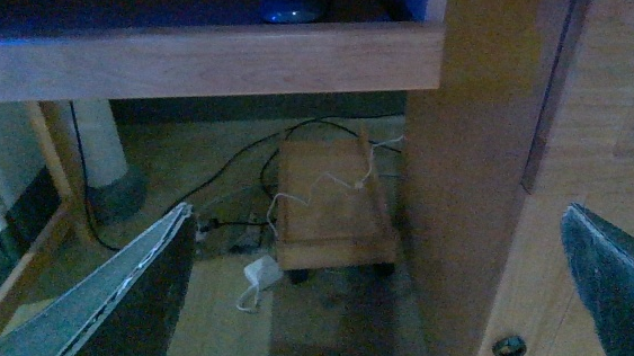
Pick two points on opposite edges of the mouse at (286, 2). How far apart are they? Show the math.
True span ≈ 5.1 cm
Endpoints: (260, 2), (330, 2)
Span in pixels = 330 − 260 = 70 px
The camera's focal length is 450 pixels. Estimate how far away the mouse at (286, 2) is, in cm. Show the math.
Depth = focal length × true span / span in pixels = 450 × 5.1 / 70 = 32.8 cm
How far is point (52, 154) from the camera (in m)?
1.054
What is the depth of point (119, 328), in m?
0.071
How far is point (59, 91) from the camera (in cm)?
31.1
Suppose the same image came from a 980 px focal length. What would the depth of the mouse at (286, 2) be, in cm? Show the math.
Depth = focal length × true span / span in pixels = 980 × 5.1 / 70 = 71.4 cm
